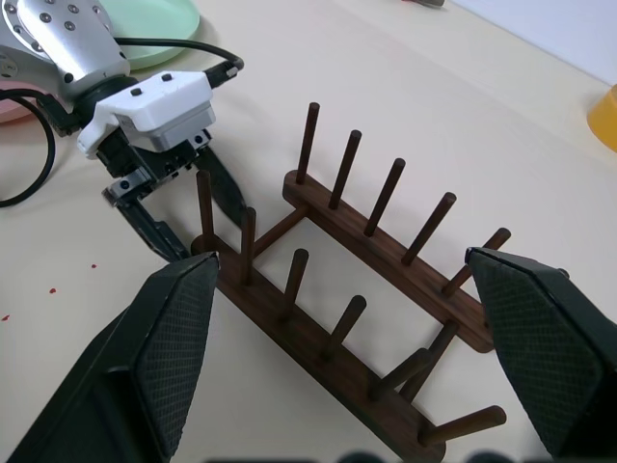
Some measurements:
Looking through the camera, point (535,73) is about 19.9 in away.
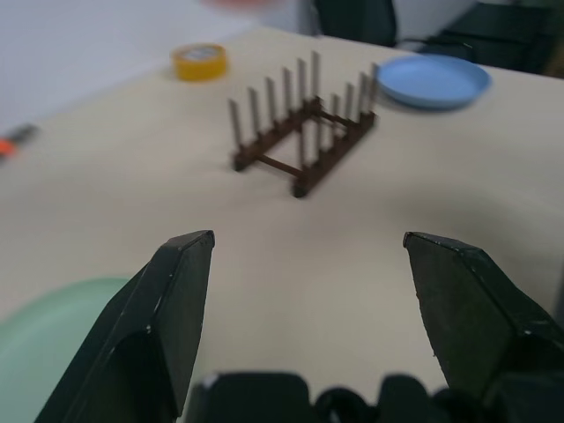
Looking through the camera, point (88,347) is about 2.4 in away.
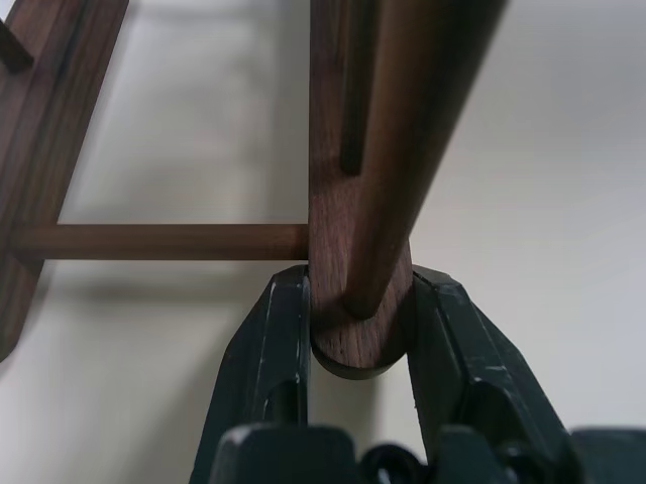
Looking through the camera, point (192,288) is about 4.8 in away.
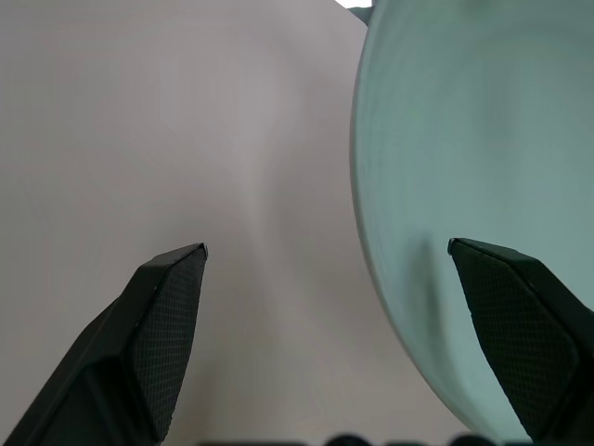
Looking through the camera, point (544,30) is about 4.8 in away.
